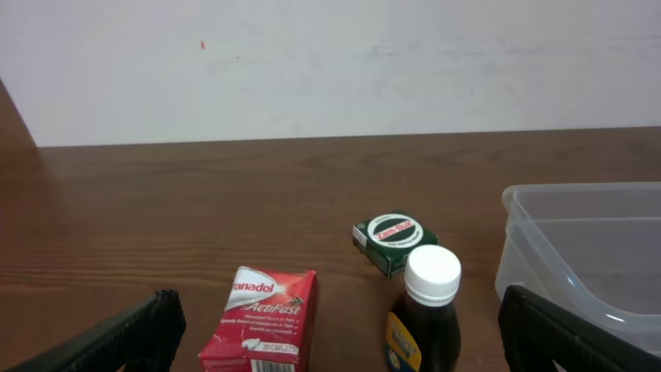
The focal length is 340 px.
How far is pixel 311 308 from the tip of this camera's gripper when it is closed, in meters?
0.191

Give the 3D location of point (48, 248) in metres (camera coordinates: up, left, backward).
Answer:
(-0.072, 0.332, -0.386)

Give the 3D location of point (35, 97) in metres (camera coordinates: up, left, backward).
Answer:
(0.165, 0.551, -0.614)

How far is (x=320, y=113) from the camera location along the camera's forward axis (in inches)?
23.88

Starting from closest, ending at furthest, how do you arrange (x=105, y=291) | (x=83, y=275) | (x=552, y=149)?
(x=105, y=291)
(x=83, y=275)
(x=552, y=149)

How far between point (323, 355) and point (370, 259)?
0.114 metres

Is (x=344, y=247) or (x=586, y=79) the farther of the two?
(x=586, y=79)

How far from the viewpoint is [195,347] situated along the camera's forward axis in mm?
271

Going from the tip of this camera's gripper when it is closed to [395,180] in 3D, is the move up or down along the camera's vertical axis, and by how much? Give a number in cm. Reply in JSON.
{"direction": "up", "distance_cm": 4.3}

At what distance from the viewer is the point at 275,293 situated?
268 mm

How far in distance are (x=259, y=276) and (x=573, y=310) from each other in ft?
0.723

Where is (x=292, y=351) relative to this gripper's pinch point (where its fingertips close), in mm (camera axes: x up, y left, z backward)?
(-78, 26, -131)

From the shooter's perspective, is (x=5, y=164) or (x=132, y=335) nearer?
(x=132, y=335)

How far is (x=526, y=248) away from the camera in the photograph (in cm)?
23.2

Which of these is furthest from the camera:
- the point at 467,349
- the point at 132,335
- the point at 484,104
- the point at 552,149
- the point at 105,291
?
the point at 484,104

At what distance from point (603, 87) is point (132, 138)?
0.858m

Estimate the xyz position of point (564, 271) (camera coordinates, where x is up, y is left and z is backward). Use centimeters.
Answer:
(-5.0, -13.7, -19.6)

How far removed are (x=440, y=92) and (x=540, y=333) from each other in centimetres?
55.8

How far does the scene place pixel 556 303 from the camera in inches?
7.94

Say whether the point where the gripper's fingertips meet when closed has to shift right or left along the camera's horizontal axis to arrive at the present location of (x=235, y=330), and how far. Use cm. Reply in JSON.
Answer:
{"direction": "left", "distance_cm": 6.9}

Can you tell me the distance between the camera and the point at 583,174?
0.478 meters

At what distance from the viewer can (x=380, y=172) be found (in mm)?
508

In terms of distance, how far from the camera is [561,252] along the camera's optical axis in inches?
11.36

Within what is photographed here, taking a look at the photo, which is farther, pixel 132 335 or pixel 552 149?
pixel 552 149

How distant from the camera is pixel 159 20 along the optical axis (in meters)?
0.541

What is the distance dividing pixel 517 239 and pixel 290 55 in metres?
0.457

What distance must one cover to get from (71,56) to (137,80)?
0.371 feet
